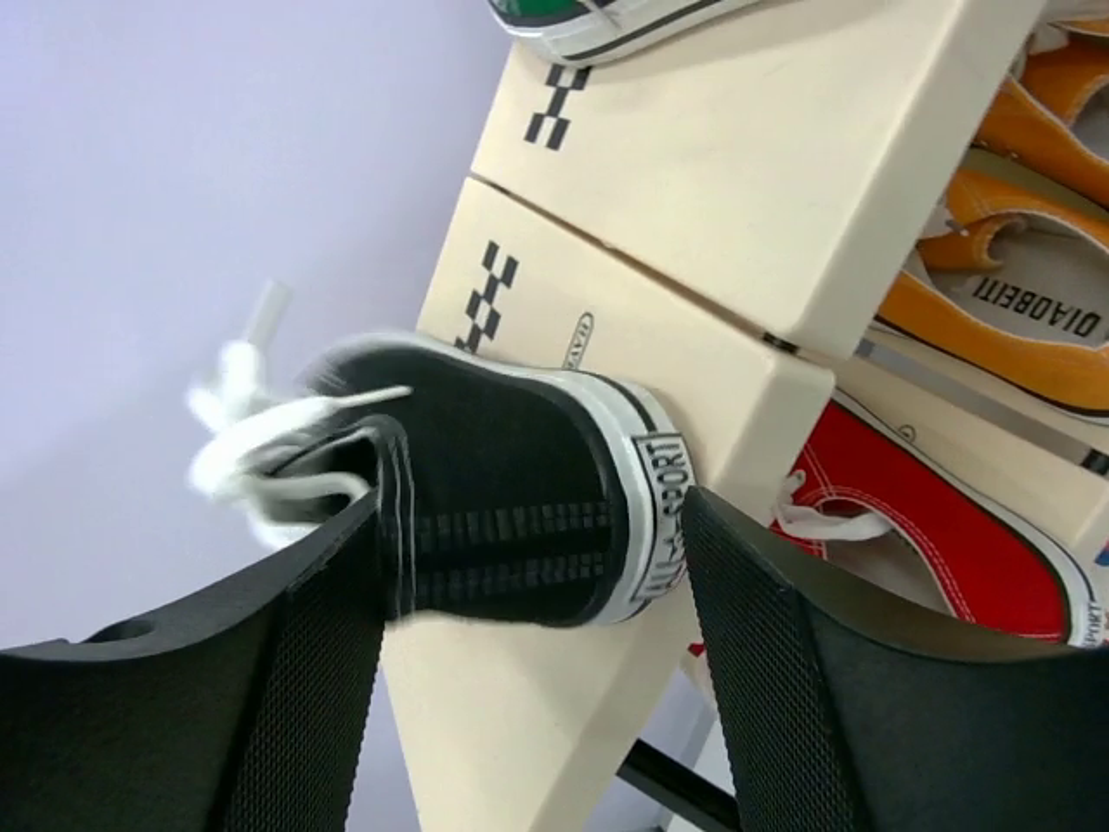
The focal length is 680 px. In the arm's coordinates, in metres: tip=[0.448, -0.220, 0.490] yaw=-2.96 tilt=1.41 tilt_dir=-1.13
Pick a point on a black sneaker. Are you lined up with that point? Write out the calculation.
Black sneaker: at (520, 503)
Where the gripper would land if it went straight down: (540, 503)
Gap right in the picture ≈ 0.004 m
Gap up in the picture ≈ -0.002 m
Picture right, in the arm's axes = (cos(yaw), sin(yaw)) = (cos(-2.96), sin(-2.96)) = (-0.984, -0.181)
Picture up, in the arm's axes = (-sin(yaw), cos(yaw)) = (0.181, -0.984)
Move = gap right × picture right + gap up × picture up = 0.004 × (-0.984, -0.181) + (-0.002) × (0.181, -0.984) = (-0.004, 0.001) m
Goal = tip + move = (0.448, -0.220) + (-0.004, 0.001) = (0.444, -0.219) m
Length of the move = √((-0.004)² + 0.001²) = 0.004 m
Lined up (within 0.02 m)? 0.004 < 0.02, so yes
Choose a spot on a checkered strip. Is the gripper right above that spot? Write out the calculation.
Checkered strip: at (486, 299)
Where the gripper would land if it went straight down: (540, 503)
Gap right in the picture ≈ -0.117 m
Gap up in the picture ≈ 0.128 m
Picture right, in the arm's axes = (cos(yaw), sin(yaw)) = (cos(-2.96), sin(-2.96)) = (-0.984, -0.181)
Picture up, in the arm's axes = (-sin(yaw), cos(yaw)) = (0.181, -0.984)
Move = gap right × picture right + gap up × picture up = -0.117 × (-0.984, -0.181) + 0.128 × (0.181, -0.984) = (0.138, -0.105) m
Goal = tip + move = (0.448, -0.220) + (0.138, -0.105) = (0.586, -0.325) m
Length of the move = √(0.138² + (-0.105)²) = 0.173 m
Lined up (within 0.02 m)? 0.173 ≥ 0.02, so no
